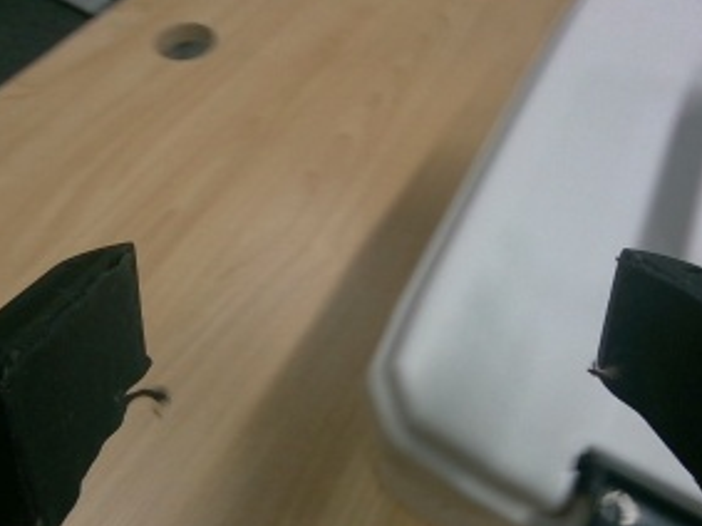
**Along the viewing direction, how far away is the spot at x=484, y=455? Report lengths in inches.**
About 5.3 in.

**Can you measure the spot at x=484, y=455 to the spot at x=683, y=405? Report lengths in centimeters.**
About 6.1 cm.

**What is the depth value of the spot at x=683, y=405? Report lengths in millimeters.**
About 81 mm.

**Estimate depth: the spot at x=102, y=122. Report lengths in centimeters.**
About 38.3 cm.

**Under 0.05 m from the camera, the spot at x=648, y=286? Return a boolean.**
False

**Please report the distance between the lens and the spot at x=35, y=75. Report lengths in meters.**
About 0.407 m.

